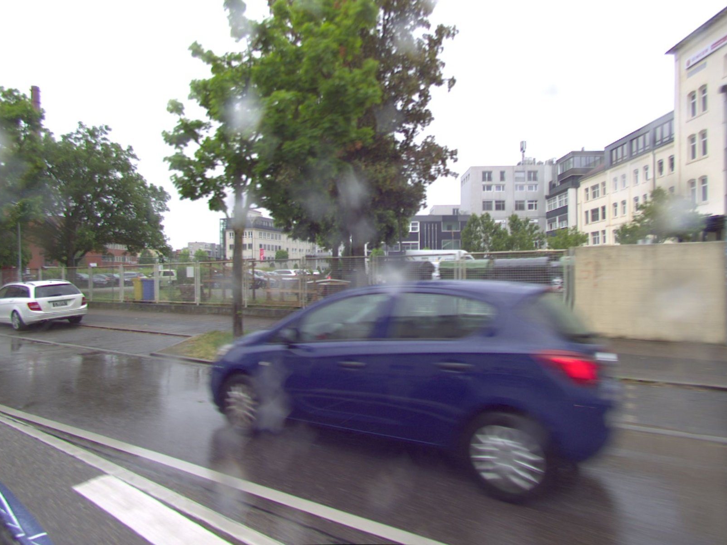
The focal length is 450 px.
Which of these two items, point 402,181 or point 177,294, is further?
point 177,294

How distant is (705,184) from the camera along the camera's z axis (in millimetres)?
38669

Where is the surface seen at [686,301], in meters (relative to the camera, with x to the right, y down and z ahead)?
(6.19, 0.54, 8.73)

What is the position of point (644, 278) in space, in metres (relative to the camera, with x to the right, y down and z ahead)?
(5.60, 0.11, 9.07)

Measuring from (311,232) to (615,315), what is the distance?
2202 cm

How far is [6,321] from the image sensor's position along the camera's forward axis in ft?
45.8

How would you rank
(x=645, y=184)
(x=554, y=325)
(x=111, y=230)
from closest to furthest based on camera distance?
(x=554, y=325) < (x=111, y=230) < (x=645, y=184)

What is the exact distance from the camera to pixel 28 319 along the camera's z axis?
13228mm

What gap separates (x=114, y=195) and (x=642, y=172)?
60284 mm

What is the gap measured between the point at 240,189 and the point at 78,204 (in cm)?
2063

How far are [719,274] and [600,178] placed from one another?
6901 cm

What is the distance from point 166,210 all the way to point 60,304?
2070 centimetres

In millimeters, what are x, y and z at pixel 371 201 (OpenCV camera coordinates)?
(278, -2455, 16152)

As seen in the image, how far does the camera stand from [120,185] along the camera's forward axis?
27103mm

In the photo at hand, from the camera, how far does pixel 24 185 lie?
25158 millimetres

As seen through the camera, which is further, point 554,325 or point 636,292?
point 636,292

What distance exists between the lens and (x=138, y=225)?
2897 cm

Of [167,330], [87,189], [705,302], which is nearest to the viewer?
[705,302]

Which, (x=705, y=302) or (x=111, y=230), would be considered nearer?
(x=705, y=302)

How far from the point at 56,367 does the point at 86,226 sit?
1735cm

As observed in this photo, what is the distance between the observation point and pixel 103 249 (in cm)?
3320

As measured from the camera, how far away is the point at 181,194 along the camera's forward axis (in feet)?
32.0

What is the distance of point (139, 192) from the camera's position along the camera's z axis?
91.0 ft
